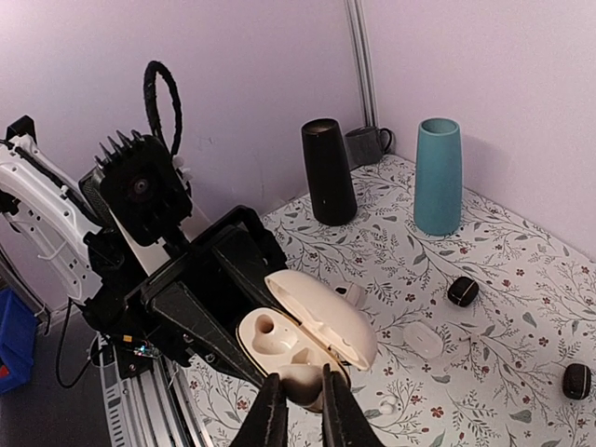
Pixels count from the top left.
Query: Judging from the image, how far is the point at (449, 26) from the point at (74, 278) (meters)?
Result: About 0.796 m.
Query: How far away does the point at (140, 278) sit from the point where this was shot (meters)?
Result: About 0.268 m.
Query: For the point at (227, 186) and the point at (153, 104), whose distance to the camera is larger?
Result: The point at (227, 186).
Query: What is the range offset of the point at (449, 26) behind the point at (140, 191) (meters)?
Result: About 0.369 m.
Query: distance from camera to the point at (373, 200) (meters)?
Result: About 0.712 m.
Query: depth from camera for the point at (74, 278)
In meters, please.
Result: About 0.390 m.
